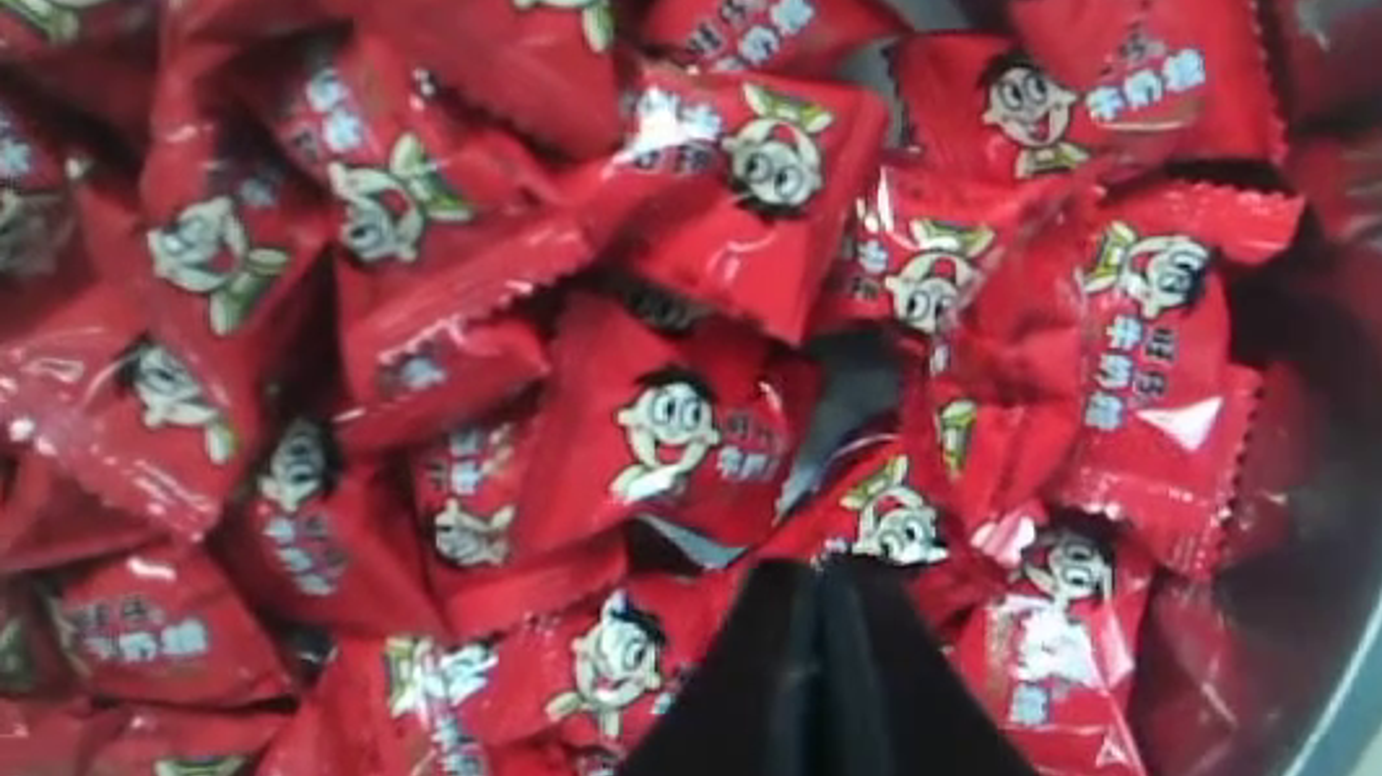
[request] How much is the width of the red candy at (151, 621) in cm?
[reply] The span of the red candy at (151, 621) from edge to edge is 2.2 cm.
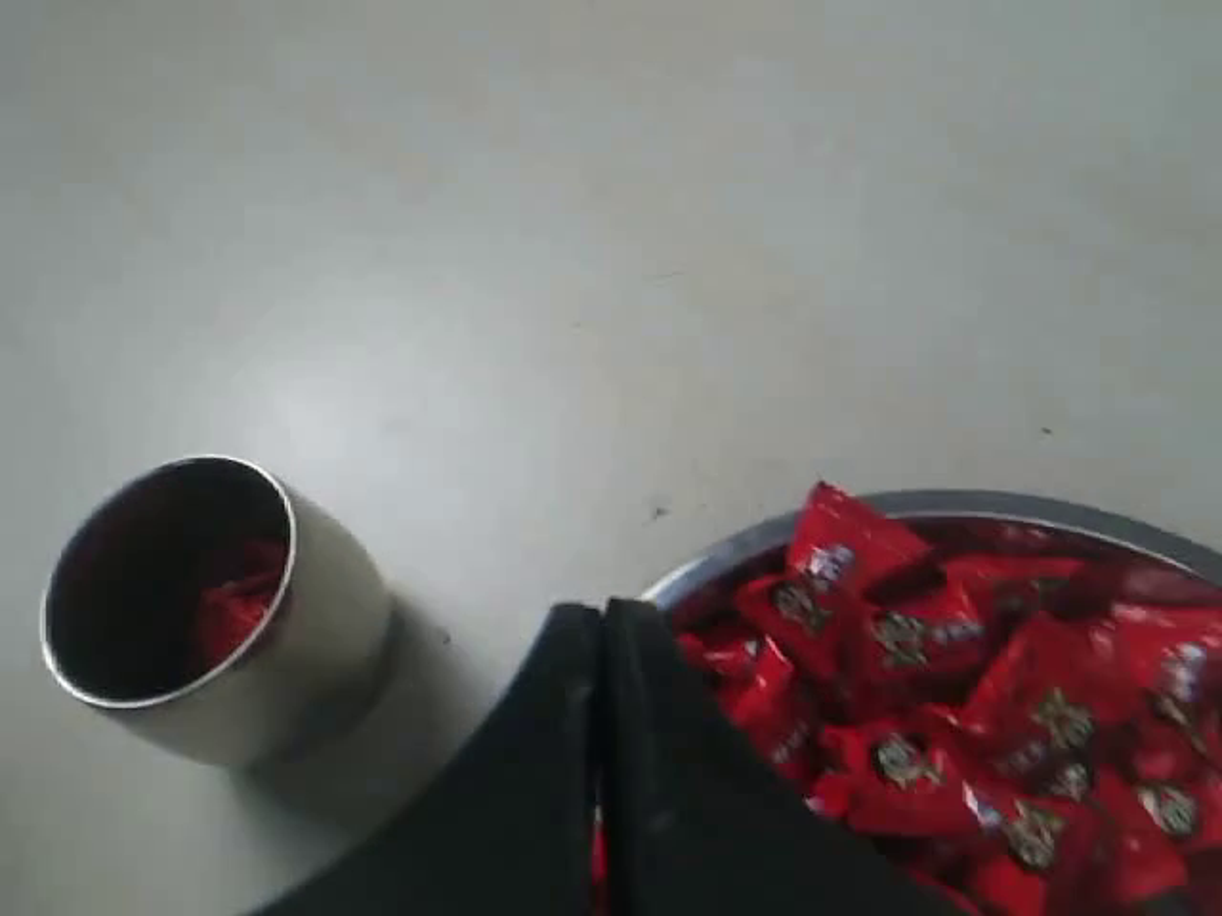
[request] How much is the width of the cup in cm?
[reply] The span of the cup from edge to edge is 8.8 cm.
